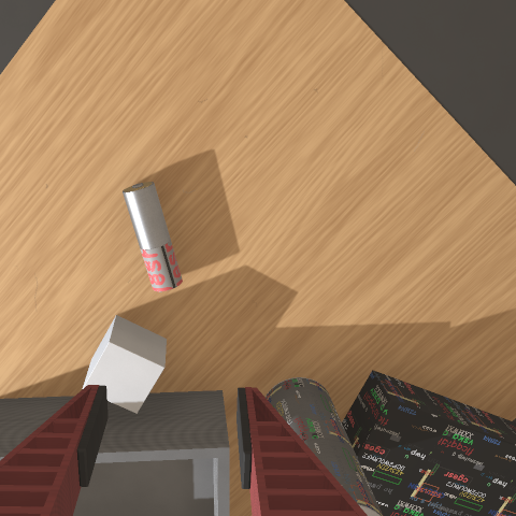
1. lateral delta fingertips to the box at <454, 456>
right: 18.7 cm
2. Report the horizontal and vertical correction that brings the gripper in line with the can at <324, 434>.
right: 8.4 cm, down: 11.9 cm
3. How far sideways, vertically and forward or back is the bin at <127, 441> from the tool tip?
left: 4.2 cm, down: 13.2 cm, forward: 15.2 cm
